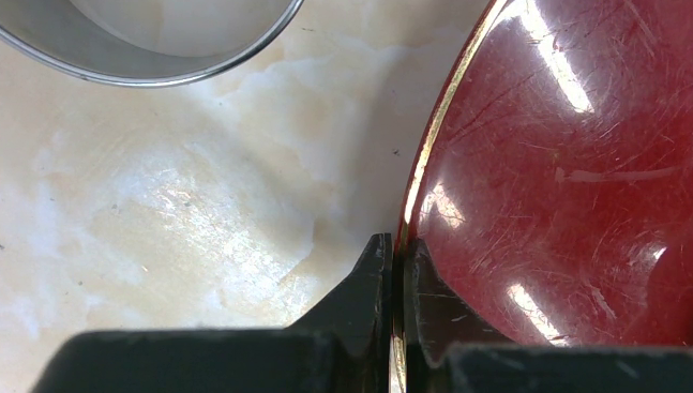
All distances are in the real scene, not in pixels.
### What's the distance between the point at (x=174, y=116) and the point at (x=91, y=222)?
approx. 41 mm

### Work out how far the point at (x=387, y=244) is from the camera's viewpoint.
approx. 134 mm

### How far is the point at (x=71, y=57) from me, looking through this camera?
approx. 102 mm

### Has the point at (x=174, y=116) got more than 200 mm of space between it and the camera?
no

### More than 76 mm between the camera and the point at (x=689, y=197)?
yes

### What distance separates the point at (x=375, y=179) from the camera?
approx. 144 mm

